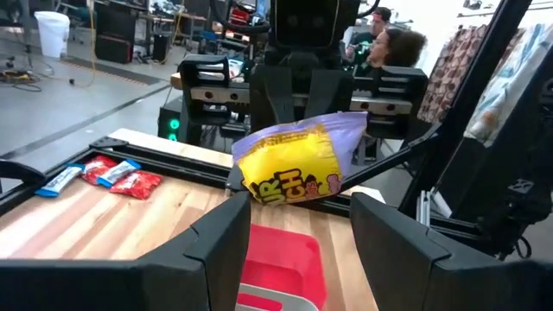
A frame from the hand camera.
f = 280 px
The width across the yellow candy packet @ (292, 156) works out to 4 cm.
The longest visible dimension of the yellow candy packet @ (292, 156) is 6 cm.
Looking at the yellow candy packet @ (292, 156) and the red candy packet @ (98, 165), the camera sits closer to the yellow candy packet.
